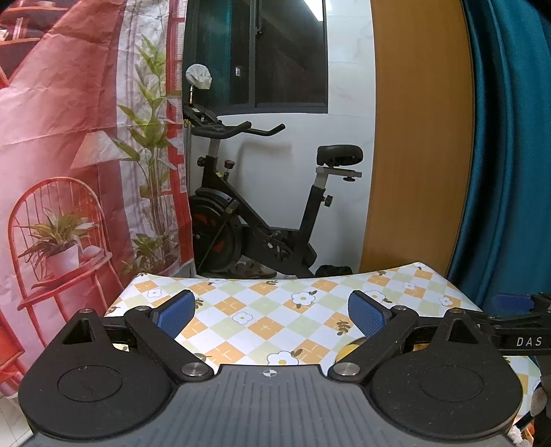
Operator: Give me the depth of the spot at pixel 359,86. Report lengths in cm.
Robot: 111.9 centimetres
Operator: Is the spot at pixel 415,213 less than 30 centimetres out from the lens?
Robot: no
Operator: Which one is closer up, the spot at pixel 214,356 or the spot at pixel 283,186?
Robot: the spot at pixel 214,356
Operator: Depth to the spot at pixel 230,247, please. Report lengths in cm.
Robot: 138.5 centimetres
